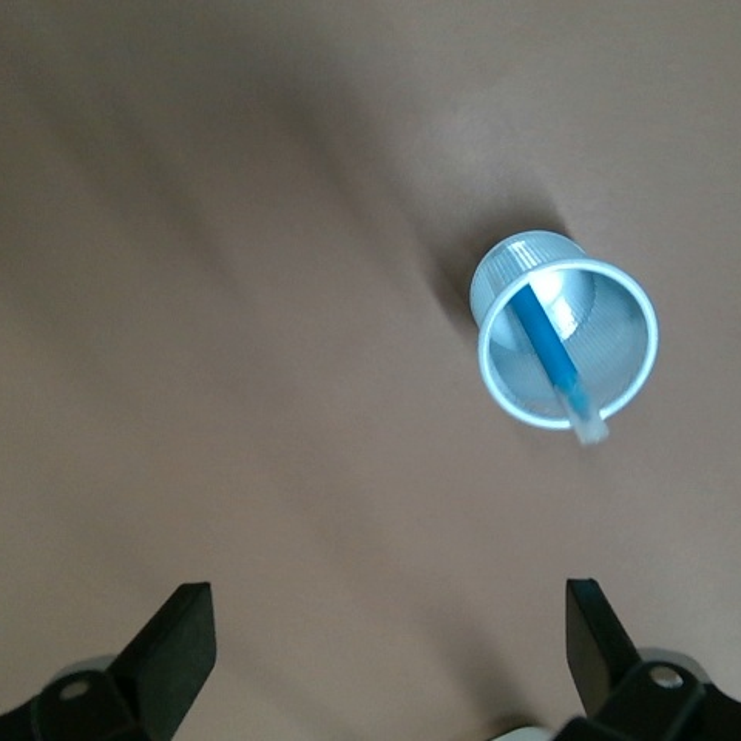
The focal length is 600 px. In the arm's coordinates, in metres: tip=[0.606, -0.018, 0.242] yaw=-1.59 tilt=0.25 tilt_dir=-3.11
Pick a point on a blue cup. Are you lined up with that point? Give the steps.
Blue cup: pixel (610, 317)
Spot straight below the gripper: (403, 332)
Offset right in the picture ≈ 0.122 m
Offset up in the picture ≈ 0.018 m
Picture right, in the arm's axes = (cos(yaw), sin(yaw)) = (cos(-1.59), sin(-1.59)) = (-0.019, -1.000)
Picture up, in the arm's axes = (-sin(yaw), cos(yaw)) = (1.000, -0.019)
Move = offset right · picture right + offset up · picture up = 0.122 · (-0.019, -1.000) + 0.018 · (1.000, -0.019) = (0.016, -0.122) m
New position = tip + move = (0.606, -0.018) + (0.016, -0.122) = (0.622, -0.140) m
Length of the move = √(0.016² + (-0.122)²) = 0.123 m
Lined up (within 0.02 m)? 0.123 ≥ 0.02, so no
